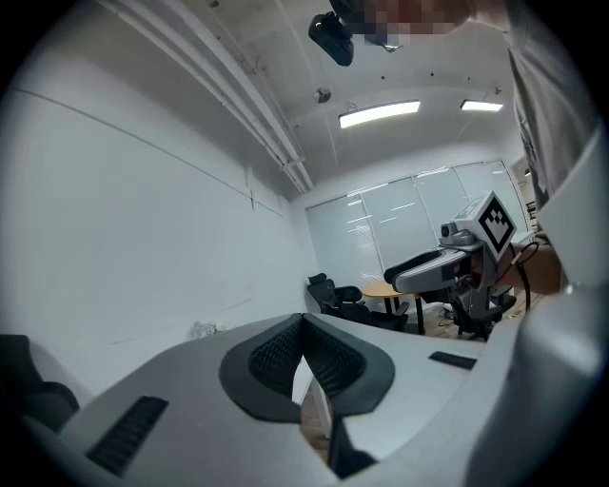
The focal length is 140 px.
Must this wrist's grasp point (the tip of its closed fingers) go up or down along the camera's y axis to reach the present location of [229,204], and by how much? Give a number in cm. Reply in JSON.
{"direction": "up", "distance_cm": 37.4}

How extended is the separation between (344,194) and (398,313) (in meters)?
1.96

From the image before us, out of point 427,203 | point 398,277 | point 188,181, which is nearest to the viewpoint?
point 398,277

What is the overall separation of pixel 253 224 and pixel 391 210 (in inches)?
82.17

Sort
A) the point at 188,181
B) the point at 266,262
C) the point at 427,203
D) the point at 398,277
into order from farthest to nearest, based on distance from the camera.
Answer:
the point at 427,203 > the point at 266,262 > the point at 188,181 > the point at 398,277

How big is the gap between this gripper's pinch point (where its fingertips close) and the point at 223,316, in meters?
0.96

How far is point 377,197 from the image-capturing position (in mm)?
2190

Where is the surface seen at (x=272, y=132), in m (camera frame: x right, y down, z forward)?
(-0.328, -1.168, 1.283)

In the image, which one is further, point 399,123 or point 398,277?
point 399,123

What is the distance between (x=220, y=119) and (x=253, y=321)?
2.07m

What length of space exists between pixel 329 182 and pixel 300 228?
39.38 inches

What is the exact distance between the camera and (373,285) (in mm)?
1828

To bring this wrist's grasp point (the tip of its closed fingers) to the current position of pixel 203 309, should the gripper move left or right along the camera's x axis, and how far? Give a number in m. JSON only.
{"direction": "left", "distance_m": 0.584}

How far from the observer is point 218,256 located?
0.90 metres

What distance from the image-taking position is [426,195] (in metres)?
1.91

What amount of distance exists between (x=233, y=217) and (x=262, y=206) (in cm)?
55.0

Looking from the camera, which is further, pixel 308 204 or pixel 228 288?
pixel 308 204

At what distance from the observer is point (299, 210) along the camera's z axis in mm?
2548

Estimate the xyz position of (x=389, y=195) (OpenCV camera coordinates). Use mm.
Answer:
(1434, -793, 2126)

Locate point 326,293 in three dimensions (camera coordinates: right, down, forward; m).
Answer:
(0.353, 0.774, 2.105)

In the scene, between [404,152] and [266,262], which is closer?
[266,262]

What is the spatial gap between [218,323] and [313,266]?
1801 millimetres

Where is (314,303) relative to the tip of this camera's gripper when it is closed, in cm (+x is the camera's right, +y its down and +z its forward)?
(16.6, 93.8, 210.5)

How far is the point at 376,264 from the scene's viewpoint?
83.41 inches

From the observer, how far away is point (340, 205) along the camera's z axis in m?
2.37

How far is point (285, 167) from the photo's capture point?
1.74 meters

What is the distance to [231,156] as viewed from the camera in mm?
1286
